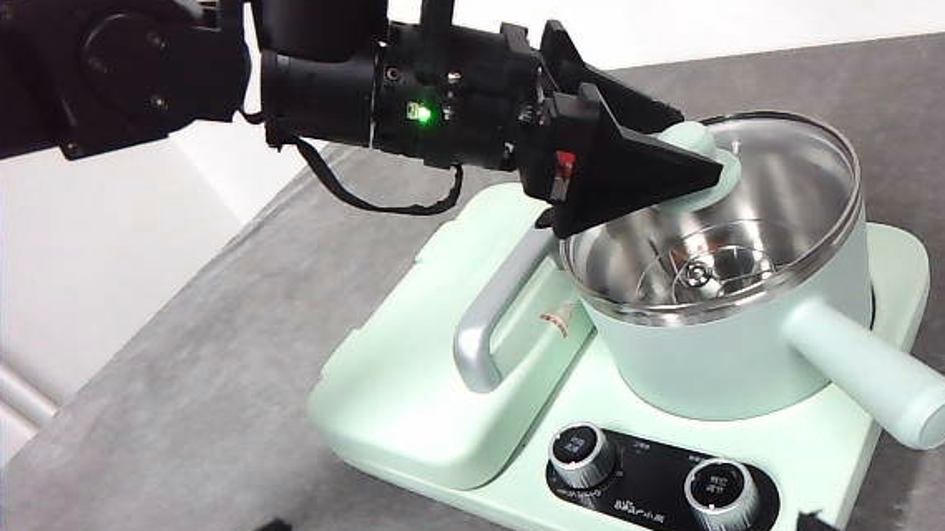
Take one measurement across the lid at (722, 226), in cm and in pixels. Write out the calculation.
Real size ≈ 14.7 cm
Edges: (618, 316), (836, 131)
Size in pixels = √((836 − 618)² + (316 − 131)²) = 286 px
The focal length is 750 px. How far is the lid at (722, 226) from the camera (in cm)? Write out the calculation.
Distance = focal length × real size / size in pixels = 750 × 14.7 / 286 = 38.5 cm
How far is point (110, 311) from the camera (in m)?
1.412
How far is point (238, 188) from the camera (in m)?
1.508
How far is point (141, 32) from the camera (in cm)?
28.3
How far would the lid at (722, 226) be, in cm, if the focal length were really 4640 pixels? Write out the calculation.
Distance = focal length × real size / size in pixels = 4640 × 14.7 / 286 = 238.5 cm
